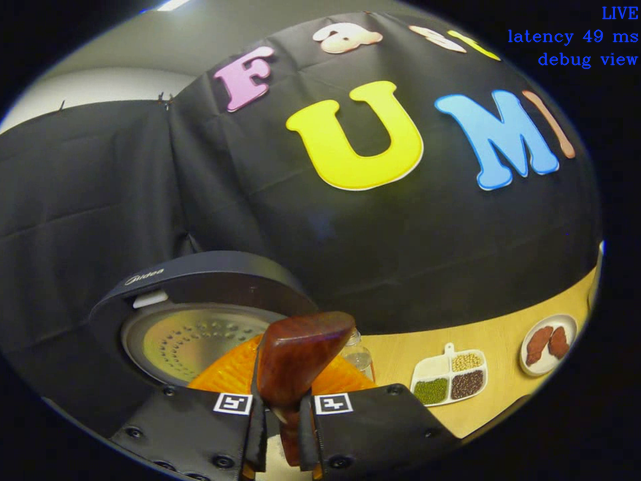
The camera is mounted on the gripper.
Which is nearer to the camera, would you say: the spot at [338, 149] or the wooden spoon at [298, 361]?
wooden spoon at [298, 361]
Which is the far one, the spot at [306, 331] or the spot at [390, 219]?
spot at [390, 219]
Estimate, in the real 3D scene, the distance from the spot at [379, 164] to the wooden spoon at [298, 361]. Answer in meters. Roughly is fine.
0.49
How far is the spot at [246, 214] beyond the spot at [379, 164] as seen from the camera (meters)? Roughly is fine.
0.14
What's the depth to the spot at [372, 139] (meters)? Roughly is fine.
0.46
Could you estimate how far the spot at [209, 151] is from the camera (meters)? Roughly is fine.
0.59
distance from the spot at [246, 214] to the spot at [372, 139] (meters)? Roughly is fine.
0.42
